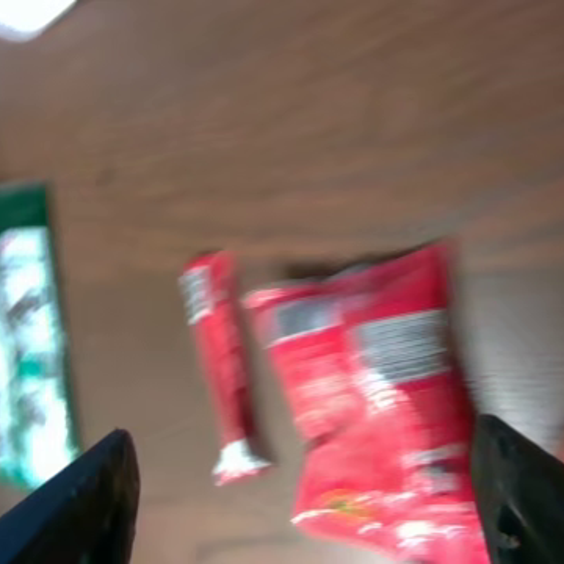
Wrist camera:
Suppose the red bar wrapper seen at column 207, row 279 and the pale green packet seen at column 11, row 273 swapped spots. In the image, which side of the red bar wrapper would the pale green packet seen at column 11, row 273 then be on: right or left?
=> right
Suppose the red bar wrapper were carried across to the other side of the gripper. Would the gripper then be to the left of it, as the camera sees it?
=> yes
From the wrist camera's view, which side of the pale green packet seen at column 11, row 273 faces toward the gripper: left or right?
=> right
